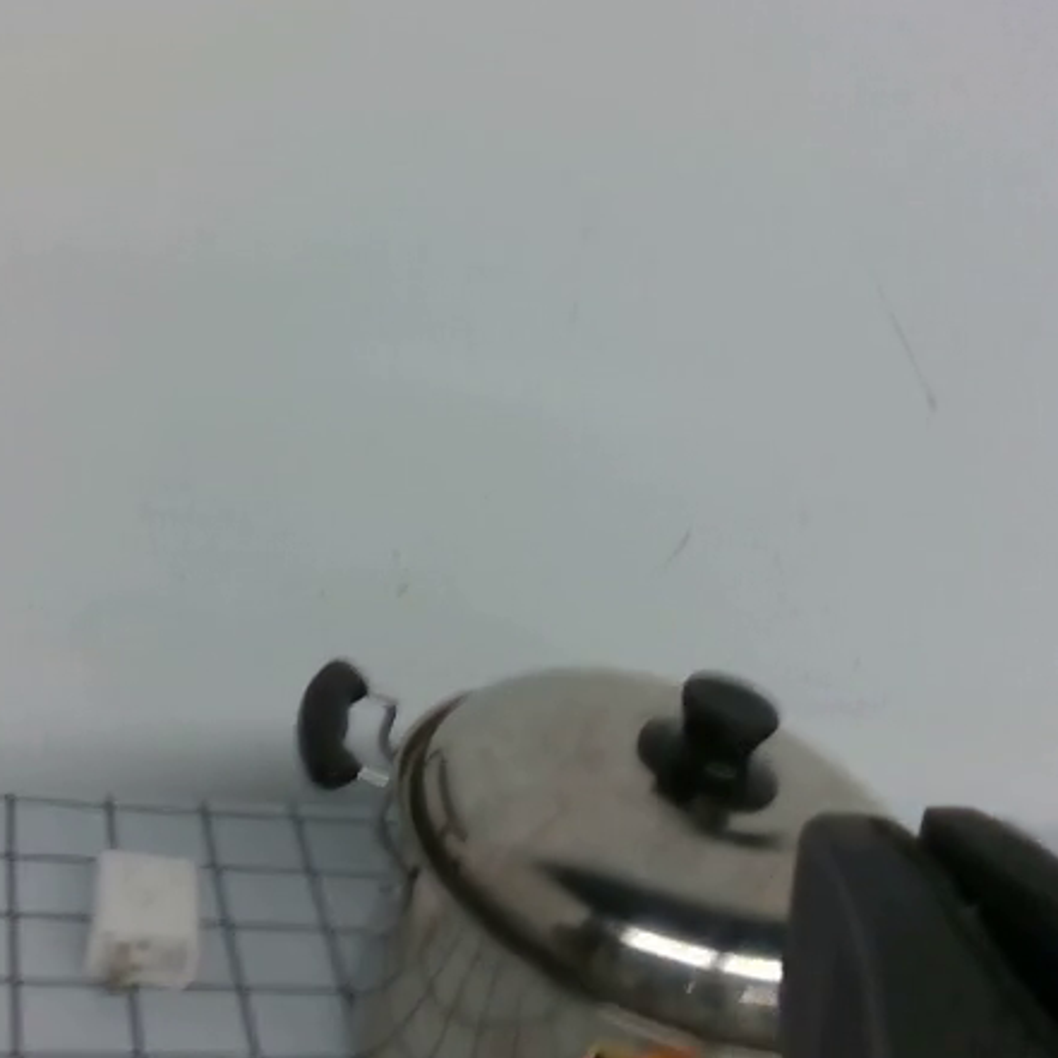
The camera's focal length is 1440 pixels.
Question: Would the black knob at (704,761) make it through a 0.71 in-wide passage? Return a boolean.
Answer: False

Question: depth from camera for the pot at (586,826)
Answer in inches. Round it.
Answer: Approximately 20 in.

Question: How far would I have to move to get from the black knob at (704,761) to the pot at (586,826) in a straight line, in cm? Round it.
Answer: Approximately 5 cm.

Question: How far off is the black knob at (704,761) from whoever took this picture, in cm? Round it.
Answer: Approximately 53 cm.

